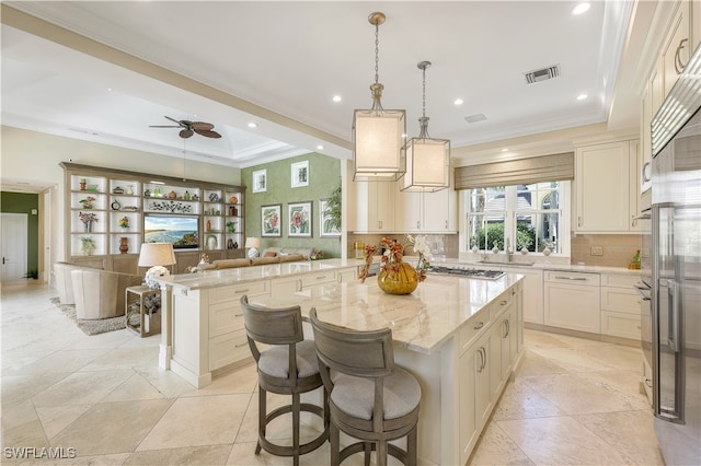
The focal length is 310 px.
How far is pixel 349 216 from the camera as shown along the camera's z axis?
18.6 feet

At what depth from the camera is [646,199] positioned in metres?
2.35

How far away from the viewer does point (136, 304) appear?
14.6 feet

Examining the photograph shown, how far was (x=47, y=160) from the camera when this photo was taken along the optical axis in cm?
605

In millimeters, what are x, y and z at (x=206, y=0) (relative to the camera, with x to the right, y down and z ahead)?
(-1000, -1615, 2141)

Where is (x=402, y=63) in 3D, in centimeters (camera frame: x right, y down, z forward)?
(49, -160, 291)

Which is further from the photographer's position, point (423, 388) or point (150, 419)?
point (150, 419)

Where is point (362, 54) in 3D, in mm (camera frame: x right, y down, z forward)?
(102, -1594, 2746)

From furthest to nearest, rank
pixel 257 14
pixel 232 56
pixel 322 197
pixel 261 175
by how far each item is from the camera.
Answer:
1. pixel 261 175
2. pixel 322 197
3. pixel 232 56
4. pixel 257 14

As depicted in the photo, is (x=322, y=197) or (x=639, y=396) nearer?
(x=639, y=396)

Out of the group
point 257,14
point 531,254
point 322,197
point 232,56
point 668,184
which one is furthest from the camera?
point 322,197

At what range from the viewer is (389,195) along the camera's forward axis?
5891 millimetres

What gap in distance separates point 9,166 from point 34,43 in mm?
5084

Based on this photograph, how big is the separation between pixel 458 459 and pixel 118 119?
777 cm

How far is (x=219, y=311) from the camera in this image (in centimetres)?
293

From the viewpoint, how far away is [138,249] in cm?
707

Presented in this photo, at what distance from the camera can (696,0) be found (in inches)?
59.3

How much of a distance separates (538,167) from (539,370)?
2998 mm

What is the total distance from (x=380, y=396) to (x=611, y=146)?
452 cm

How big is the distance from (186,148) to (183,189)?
105 cm

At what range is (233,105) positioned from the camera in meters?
3.51

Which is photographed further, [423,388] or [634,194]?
[634,194]

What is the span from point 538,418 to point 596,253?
3051 mm
